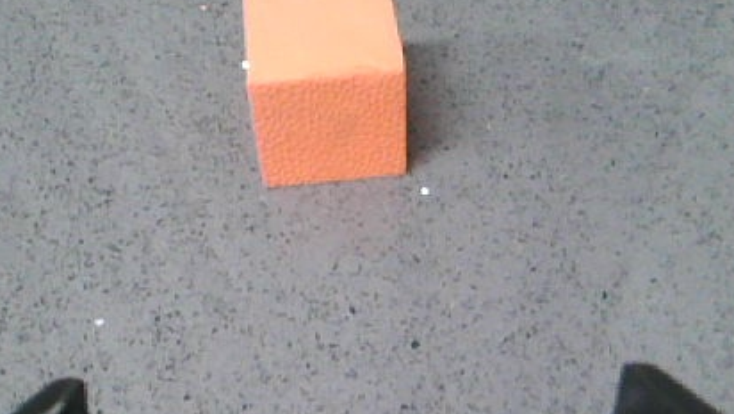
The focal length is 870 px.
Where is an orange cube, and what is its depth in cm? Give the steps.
Position in the image: (321, 31)
Opposite edges: (246, 84), (402, 69)
Size in pixels = √((402 − 246)² + (84 − 69)²) = 157 px
True size ≈ 5.8 cm
Depth = focal length × true size / size in pixels = 870 × 5.8 / 157 = 32.1 cm
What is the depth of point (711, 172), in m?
0.36
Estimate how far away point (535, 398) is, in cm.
30.4
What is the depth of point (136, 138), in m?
0.39
